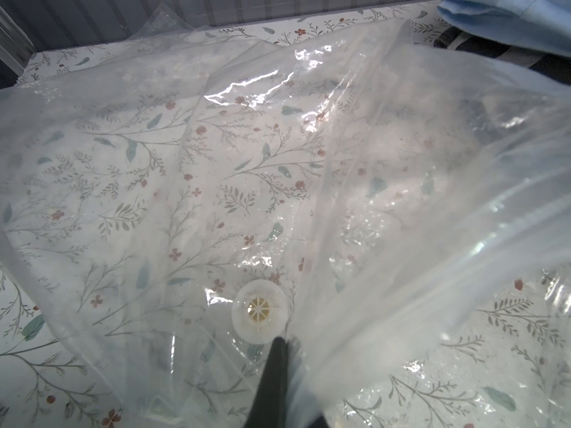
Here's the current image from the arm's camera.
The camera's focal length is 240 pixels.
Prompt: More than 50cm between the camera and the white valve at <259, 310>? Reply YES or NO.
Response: NO.

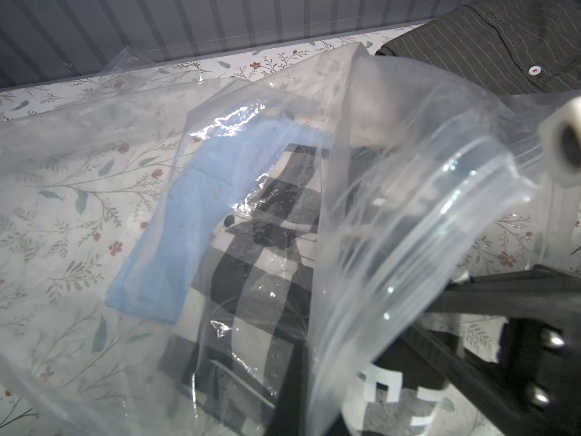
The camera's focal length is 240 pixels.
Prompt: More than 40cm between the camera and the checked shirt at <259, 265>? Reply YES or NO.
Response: NO.

